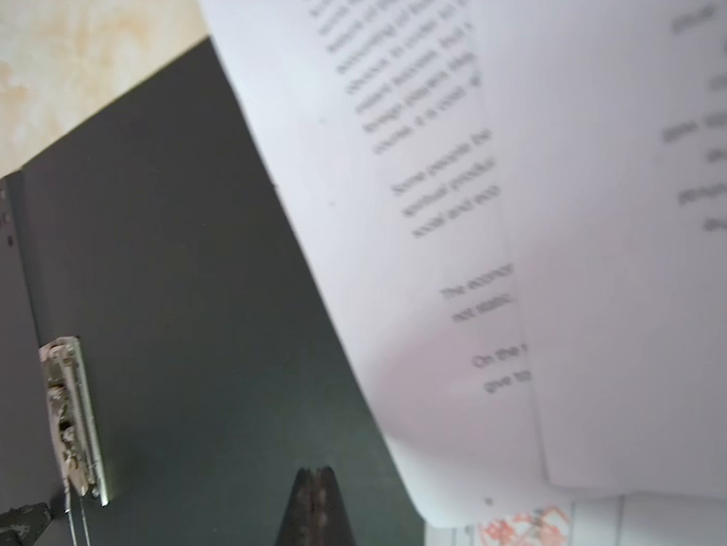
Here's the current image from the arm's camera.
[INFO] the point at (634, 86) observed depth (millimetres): 90
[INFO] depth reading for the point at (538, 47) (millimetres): 97
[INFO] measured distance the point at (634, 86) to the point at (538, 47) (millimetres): 23
